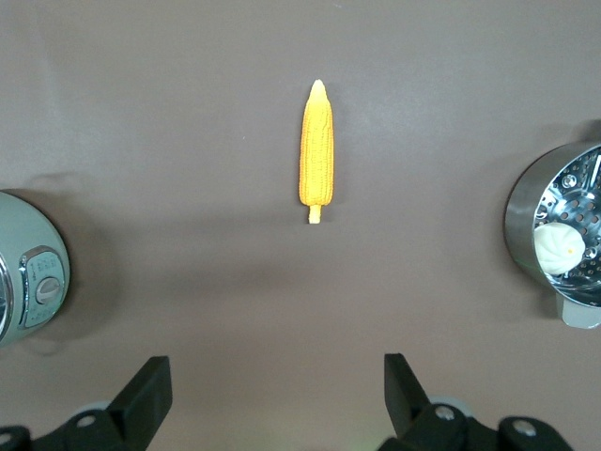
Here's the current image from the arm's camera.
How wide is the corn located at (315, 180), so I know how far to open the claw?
1.8 inches.
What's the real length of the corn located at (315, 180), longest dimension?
8.2 inches.
